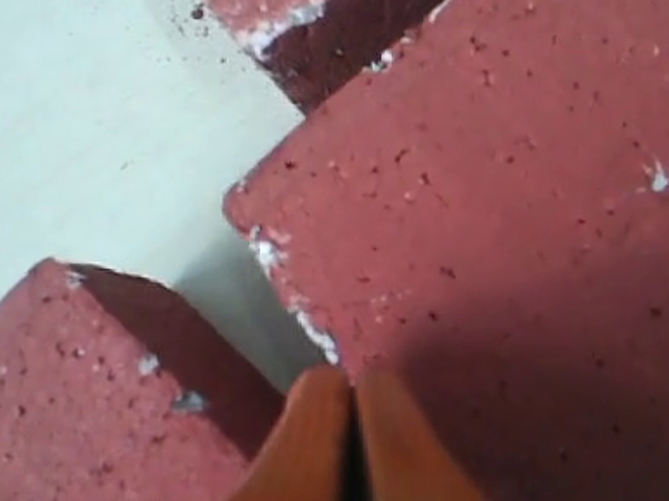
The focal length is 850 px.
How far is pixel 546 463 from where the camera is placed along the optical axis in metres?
0.12

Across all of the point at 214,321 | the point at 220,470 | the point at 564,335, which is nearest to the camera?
the point at 564,335

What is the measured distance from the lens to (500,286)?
0.13 meters

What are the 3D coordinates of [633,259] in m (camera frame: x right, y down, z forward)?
(0.043, 0.001, 0.124)

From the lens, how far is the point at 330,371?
116mm

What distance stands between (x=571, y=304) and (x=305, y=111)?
92 millimetres

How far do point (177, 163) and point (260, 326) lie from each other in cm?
4.8

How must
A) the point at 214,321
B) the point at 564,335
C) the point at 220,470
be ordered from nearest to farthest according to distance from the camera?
the point at 564,335 < the point at 220,470 < the point at 214,321

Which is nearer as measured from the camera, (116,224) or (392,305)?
(392,305)

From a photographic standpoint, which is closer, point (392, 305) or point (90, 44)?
point (392, 305)

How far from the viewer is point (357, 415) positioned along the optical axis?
102 mm

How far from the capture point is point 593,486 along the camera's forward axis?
0.12 meters

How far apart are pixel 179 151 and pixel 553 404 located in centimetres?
12.7

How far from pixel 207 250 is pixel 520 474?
11.0 cm

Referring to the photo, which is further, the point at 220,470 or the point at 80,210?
the point at 80,210

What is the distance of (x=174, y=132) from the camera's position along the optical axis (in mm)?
219

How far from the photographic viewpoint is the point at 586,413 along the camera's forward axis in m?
0.12

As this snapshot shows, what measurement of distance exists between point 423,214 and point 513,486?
0.137 ft

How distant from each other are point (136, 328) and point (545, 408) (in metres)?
0.08

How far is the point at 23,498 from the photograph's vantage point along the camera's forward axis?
0.15m

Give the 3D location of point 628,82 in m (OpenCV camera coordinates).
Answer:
(0.045, -0.026, 0.129)

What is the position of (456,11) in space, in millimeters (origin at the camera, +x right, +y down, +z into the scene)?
(20, -39, 139)

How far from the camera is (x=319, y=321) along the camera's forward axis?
0.13 meters
